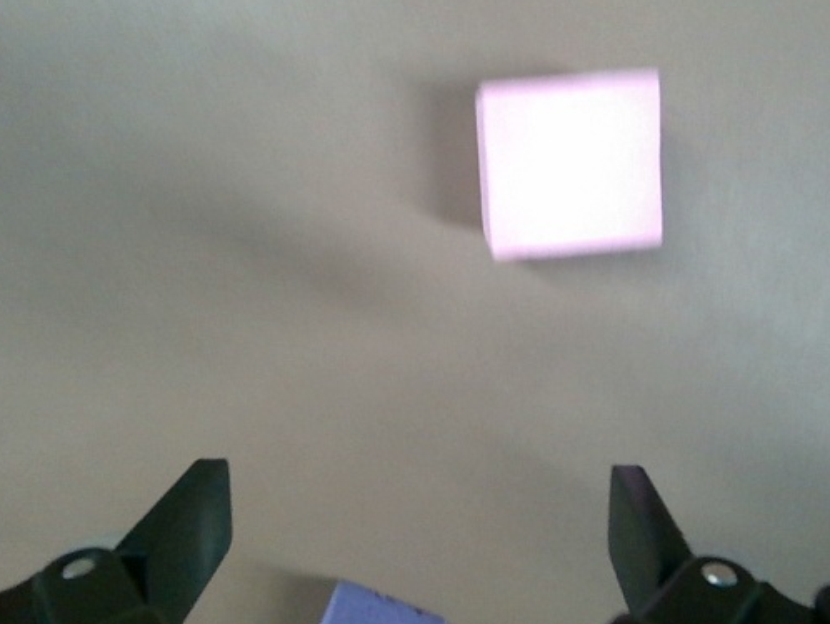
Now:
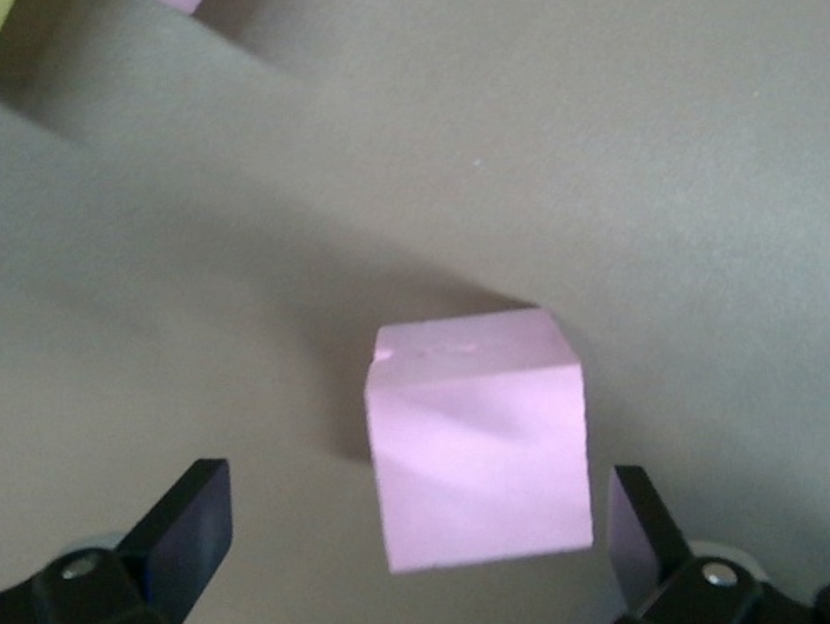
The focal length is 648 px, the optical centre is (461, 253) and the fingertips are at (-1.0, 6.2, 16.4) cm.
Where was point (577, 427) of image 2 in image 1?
[653, 136]
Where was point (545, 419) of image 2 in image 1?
[627, 126]
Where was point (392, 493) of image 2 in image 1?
[497, 177]
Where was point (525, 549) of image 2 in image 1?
[605, 241]
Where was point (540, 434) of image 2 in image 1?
[623, 139]
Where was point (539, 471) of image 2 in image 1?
[621, 172]
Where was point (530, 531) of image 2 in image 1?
[611, 225]
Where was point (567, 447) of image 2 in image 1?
[645, 153]
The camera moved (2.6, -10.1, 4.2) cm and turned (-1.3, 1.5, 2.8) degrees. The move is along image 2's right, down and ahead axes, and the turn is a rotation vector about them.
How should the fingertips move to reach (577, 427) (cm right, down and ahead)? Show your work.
Same point in image 1: (653, 136)
Lens distortion: small
With the camera's turn undone = (653, 136) rotated by (1.3, -1.5, -2.8) degrees = (629, 113)
Shift in y = 113 - 427 = -314 px
Pixels from centre = 113 - 253 = -140 px
Depth = (focal length * move down - pixels from centre * move ahead) / shift = (648 * (-10.1) - (-140) * 4.2) / (-314) = (-6544.8 - (-588)) / (-314) = -5956.8 / (-314) = 19.0 cm
Right of the camera = (x - centre x) * depth / focal length = (577 - 461) * 19.0 / 648 = 3.4 cm
Down from the camera = (y - centre y) * depth / focal length = (427 - 253) * 19.0 / 648 = 5.1 cm
Offset = (right, down, depth) - fingertips = (3.4, 5.1, 19.0) - (-1.0, 6.2, 16.4) = (4.4, -1.1, 2.6) cm
Between the fingers? no
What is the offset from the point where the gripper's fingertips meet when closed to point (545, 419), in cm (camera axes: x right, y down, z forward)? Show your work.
Same point in image 1: (627, 126)
Lens distortion: small
With the camera's turn undone = (627, 126) rotated by (1.3, -1.5, -2.8) degrees = (603, 104)
Shift in y = 104 - 419 = -315 px
Pixels from centre = 104 - 253 = -149 px
Depth = (focal length * move down - pixels from centre * move ahead) / shift = (648 * (-10.1) - (-149) * 4.2) / (-315) = (-6544.8 - (-625.8)) / (-315) = -5919 / (-315) = 18.8 cm
Right of the camera = (x - centre x) * depth / focal length = (545 - 461) * 18.8 / 648 = 2.4 cm
Down from the camera = (y - centre y) * depth / focal length = (419 - 253) * 18.8 / 648 = 4.8 cm
Offset = (right, down, depth) - fingertips = (2.4, 4.8, 18.8) - (-1.0, 6.2, 16.4) = (3.4, -1.4, 2.4) cm
Between the fingers? no
